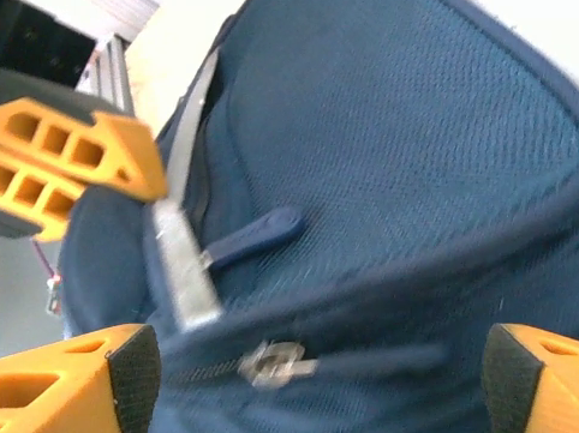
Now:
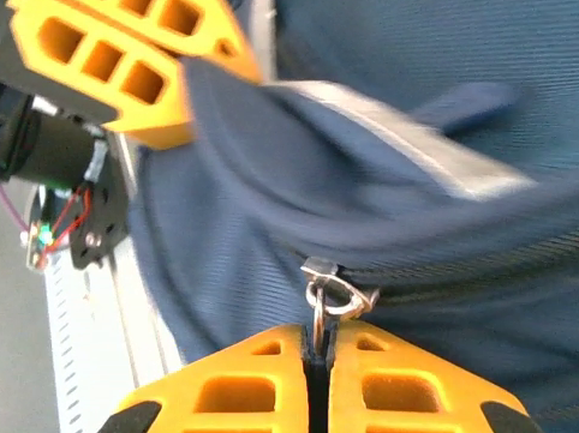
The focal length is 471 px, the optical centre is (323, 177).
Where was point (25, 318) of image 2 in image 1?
hidden
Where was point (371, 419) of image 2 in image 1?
on the gripper
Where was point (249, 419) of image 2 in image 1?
on the gripper
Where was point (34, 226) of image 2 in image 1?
[57, 273]
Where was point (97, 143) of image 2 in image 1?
hidden
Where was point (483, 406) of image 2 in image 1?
on the gripper
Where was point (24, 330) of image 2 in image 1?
hidden
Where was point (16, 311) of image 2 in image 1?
hidden
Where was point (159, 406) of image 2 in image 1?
on the gripper
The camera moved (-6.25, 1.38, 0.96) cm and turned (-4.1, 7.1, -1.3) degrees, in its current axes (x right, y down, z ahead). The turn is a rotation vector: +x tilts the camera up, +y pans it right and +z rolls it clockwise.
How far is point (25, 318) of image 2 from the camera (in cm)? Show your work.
In image 1: hidden, so can't triangulate
Depth: about 43.1 cm
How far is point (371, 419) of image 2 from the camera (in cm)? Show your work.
In image 1: it moves with the camera, so can't triangulate
Depth: about 6.0 cm
